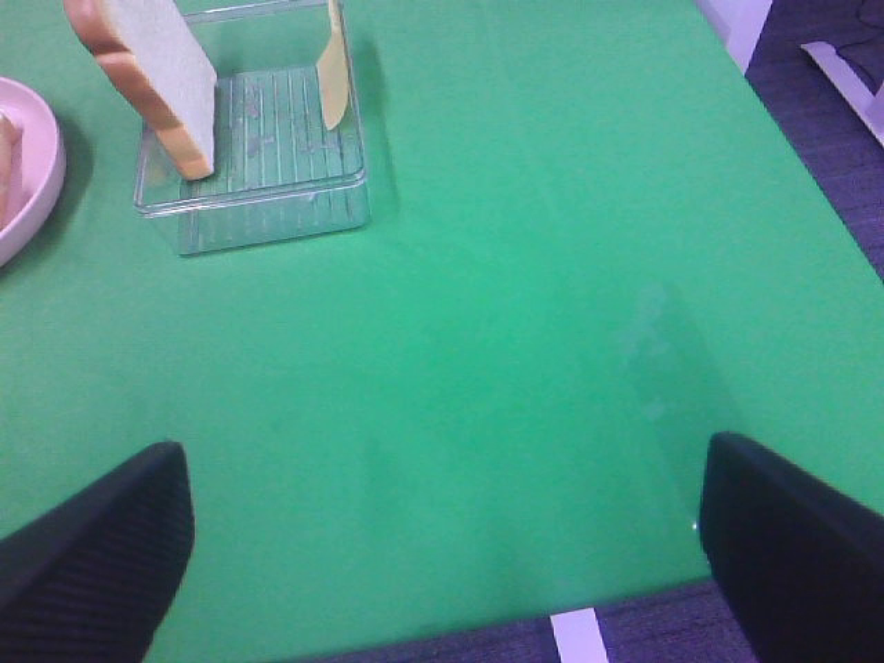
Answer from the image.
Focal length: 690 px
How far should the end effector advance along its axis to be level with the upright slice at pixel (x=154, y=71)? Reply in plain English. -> It's 12.9 in.
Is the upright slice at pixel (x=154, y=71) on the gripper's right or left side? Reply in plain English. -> I'd say left.
